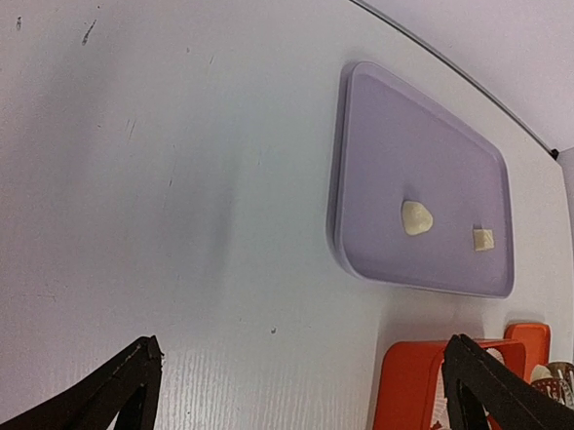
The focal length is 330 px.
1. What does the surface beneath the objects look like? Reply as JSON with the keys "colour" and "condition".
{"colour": "off-white or light grey", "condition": "scuffed, with small dark marks"}
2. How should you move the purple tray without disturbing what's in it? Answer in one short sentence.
Grip it by the rim and keep it level so the contents don't slide.
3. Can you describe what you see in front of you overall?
A shallow purple tray holding two small pale pieces sits toward the right on a scuffed, light-coloured surface. Below it, at the lower right, there is a red-orange container with some items partly hidden by my gripper. Much of the left side of the surface is empty, and dark gripper fingers show at the bottom edge.
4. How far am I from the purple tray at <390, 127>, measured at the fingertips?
279 millimeters
